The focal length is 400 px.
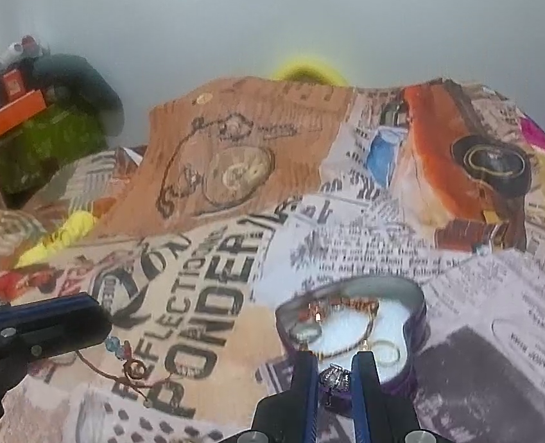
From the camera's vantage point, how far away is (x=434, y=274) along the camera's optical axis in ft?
0.972

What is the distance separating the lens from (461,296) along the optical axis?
0.274 meters

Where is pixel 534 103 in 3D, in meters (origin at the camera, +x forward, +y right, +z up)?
(1.210, 0.958, 0.481)

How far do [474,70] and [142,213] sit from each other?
1.224 metres

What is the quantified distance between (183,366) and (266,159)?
435mm

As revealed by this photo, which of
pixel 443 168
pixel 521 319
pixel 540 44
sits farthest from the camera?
pixel 540 44

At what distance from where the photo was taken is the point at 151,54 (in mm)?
1552

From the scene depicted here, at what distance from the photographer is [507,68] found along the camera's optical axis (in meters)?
1.180

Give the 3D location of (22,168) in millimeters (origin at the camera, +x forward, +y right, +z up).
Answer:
(1491, -1106, 261)

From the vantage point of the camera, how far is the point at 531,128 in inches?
24.18

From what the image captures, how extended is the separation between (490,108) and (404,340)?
60.3 centimetres

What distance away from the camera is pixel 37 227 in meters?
0.960

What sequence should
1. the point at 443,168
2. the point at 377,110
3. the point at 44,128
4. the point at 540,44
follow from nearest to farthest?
the point at 443,168
the point at 377,110
the point at 540,44
the point at 44,128

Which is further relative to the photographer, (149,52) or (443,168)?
(149,52)

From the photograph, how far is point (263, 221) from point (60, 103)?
152.2cm

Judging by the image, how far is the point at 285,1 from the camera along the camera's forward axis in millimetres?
1299

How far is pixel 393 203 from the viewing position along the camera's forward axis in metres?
0.474

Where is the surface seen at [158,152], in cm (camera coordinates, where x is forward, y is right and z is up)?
(74.7, -22.4, 13.7)

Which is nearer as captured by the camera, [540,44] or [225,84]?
[225,84]

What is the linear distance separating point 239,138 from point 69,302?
57.6 cm

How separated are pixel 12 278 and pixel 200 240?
0.279m

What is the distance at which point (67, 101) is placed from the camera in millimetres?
1522

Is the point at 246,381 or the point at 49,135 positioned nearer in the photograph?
the point at 246,381
